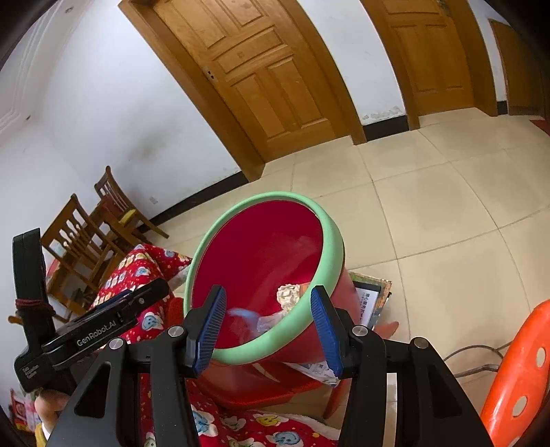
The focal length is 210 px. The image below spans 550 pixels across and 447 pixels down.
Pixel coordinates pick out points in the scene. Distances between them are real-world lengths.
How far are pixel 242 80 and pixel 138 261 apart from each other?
151.3cm

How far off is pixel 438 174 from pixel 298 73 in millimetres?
1140

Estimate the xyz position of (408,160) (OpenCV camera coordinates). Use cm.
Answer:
(78.8, -42.8, 97.2)

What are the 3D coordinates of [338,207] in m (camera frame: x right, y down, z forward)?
(0.346, -0.142, 1.034)

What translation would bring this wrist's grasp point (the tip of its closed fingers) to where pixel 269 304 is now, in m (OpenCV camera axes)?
(-0.003, 0.117, 0.324)

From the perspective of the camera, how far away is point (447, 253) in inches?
22.56

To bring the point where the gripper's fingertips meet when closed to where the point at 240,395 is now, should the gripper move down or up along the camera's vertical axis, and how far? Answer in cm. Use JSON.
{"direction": "down", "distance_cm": 17.4}

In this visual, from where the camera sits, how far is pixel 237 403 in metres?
0.197

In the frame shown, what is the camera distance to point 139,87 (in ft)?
3.726

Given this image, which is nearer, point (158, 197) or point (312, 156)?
point (312, 156)

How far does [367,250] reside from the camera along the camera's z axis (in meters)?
0.784

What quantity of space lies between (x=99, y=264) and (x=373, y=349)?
1545 millimetres

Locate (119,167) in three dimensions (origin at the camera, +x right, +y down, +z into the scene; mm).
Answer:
(-1583, -707, 1747)

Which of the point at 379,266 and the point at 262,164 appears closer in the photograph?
the point at 379,266

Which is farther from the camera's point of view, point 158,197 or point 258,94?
point 158,197

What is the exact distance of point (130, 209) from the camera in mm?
1629

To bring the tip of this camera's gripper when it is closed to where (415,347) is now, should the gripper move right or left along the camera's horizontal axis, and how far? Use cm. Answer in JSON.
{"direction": "right", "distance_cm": 5.8}

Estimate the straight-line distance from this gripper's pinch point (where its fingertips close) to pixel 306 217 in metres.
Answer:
0.190

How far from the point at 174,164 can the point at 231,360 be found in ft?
6.167

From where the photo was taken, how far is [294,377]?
36.0 centimetres

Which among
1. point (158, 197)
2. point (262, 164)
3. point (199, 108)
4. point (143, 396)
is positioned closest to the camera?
point (143, 396)

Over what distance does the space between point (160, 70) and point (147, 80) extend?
0.150 metres

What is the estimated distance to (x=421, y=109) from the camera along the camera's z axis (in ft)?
3.647

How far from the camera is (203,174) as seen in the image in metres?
1.752

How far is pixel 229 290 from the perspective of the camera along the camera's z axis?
38.3 centimetres

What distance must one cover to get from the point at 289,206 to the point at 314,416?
59.7cm

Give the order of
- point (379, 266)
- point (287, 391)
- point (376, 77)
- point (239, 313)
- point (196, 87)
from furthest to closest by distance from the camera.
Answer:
1. point (196, 87)
2. point (376, 77)
3. point (379, 266)
4. point (239, 313)
5. point (287, 391)
